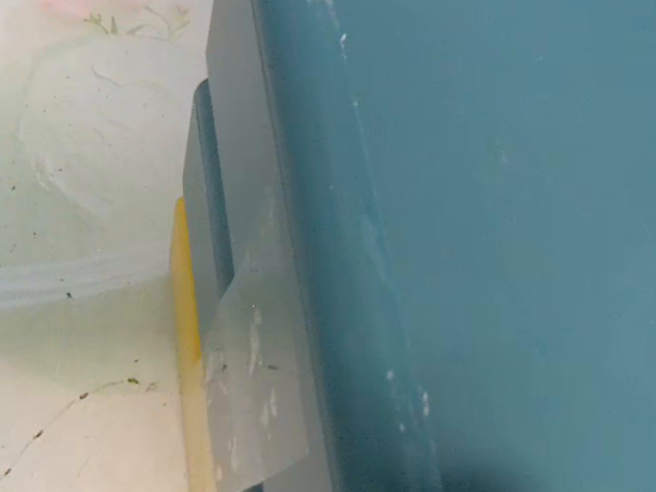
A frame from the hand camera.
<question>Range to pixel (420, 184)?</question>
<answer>12.1 cm</answer>
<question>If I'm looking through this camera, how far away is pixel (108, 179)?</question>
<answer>34.9 cm</answer>
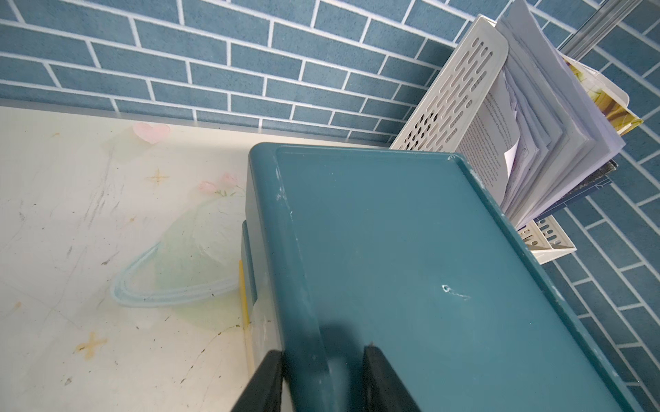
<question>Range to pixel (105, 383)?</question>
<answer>23.0 cm</answer>
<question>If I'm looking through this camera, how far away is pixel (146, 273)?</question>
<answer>28.8 cm</answer>
